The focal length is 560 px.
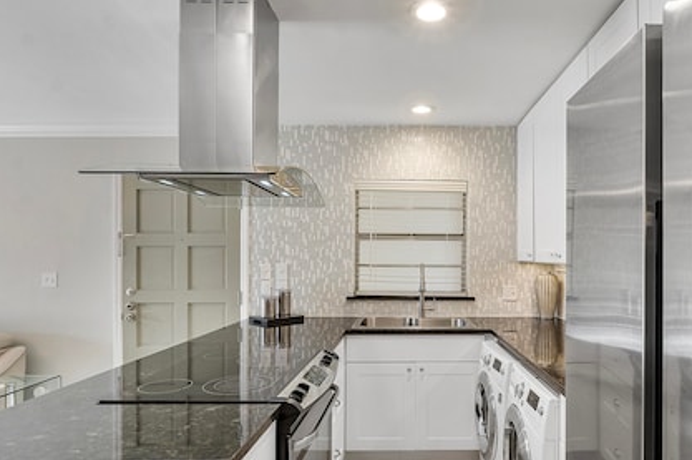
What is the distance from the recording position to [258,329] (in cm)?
358

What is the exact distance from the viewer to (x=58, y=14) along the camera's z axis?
8.38 ft

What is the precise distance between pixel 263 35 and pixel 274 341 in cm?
155

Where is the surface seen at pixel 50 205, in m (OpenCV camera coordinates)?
(-2.25, -0.18, 4.68)

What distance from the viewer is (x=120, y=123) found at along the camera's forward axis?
14.9 ft

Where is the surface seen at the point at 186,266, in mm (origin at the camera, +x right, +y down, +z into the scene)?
(-1228, 297, 4587)

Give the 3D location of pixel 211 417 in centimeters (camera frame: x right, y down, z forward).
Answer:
(-37, 52, 159)

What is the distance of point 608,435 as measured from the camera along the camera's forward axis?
116 centimetres

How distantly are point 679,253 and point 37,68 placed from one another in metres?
3.54

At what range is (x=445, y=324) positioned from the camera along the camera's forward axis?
383 centimetres

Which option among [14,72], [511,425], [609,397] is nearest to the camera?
[609,397]

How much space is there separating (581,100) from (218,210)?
3.59 metres

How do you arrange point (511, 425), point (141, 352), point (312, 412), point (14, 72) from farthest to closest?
point (141, 352) → point (14, 72) → point (511, 425) → point (312, 412)

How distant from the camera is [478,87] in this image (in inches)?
126

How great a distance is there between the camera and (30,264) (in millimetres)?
4678

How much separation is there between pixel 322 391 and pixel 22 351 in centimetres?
322

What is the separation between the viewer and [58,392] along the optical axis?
6.32 feet

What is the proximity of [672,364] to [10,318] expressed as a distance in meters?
4.94

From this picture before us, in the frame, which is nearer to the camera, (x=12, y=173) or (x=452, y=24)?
(x=452, y=24)

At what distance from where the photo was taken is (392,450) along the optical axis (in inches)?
136

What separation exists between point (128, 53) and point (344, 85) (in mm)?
1110

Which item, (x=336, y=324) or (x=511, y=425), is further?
(x=336, y=324)

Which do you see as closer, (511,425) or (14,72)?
(511,425)
